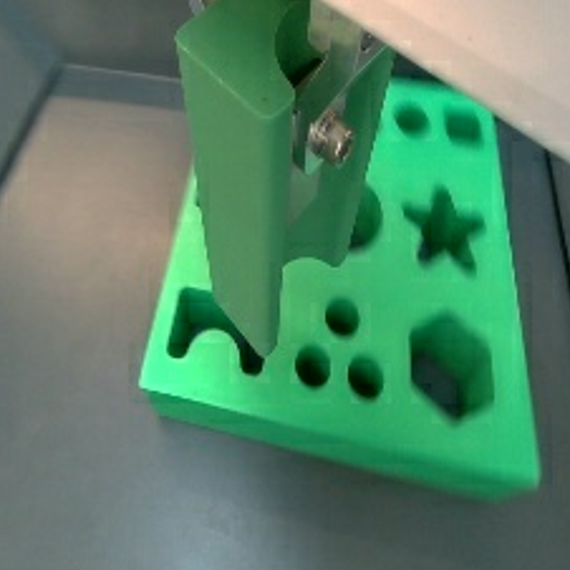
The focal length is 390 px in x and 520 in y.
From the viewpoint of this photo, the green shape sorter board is 23.9cm away.
